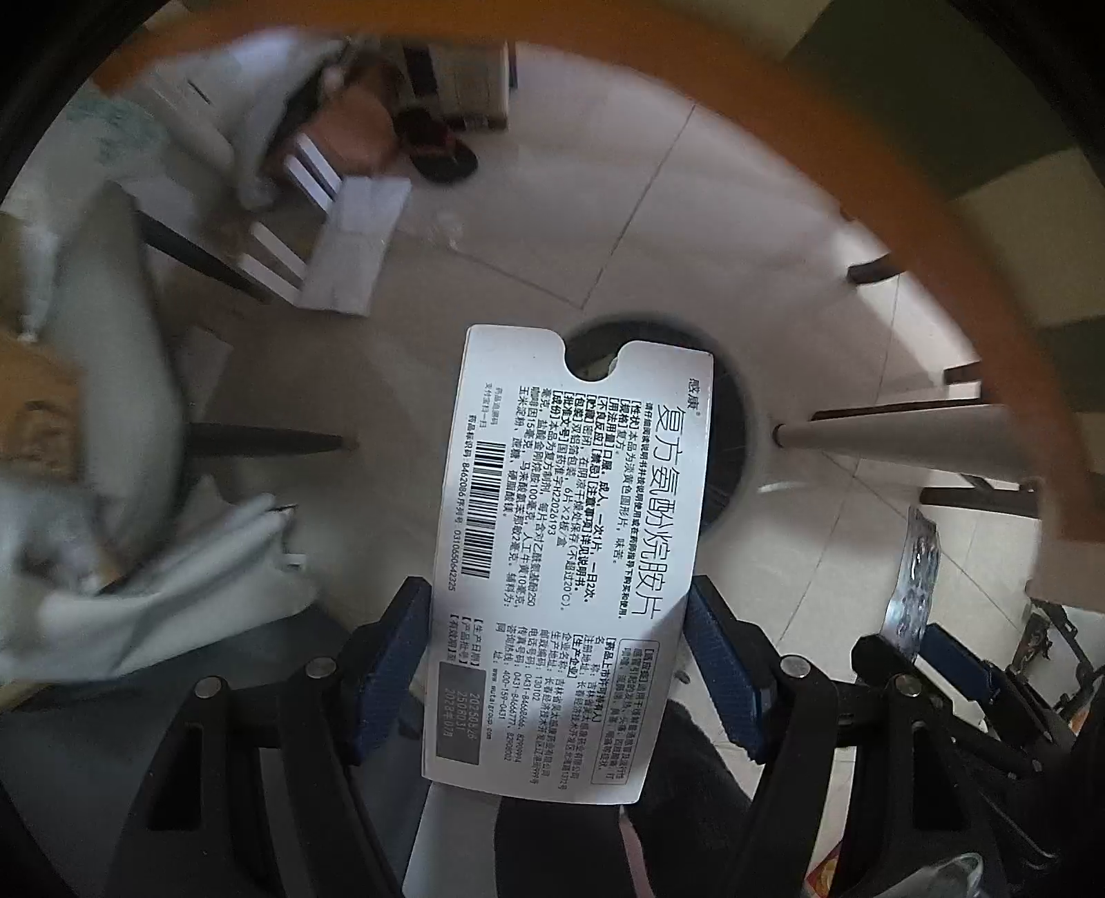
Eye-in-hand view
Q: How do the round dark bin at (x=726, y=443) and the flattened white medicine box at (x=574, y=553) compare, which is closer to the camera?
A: the flattened white medicine box
